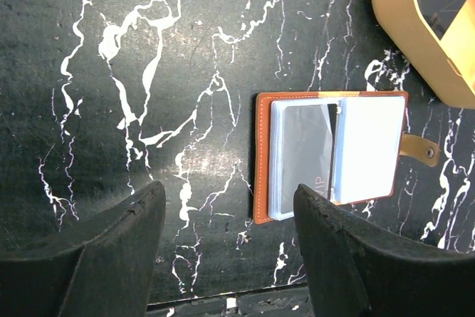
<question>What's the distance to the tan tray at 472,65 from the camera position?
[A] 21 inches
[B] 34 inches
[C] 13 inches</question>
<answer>C</answer>
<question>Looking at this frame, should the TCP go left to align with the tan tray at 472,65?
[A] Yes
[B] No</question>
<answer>B</answer>
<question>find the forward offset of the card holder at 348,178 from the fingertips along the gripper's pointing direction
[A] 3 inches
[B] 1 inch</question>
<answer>A</answer>
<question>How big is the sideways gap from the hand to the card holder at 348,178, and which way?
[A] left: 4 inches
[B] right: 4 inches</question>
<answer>B</answer>
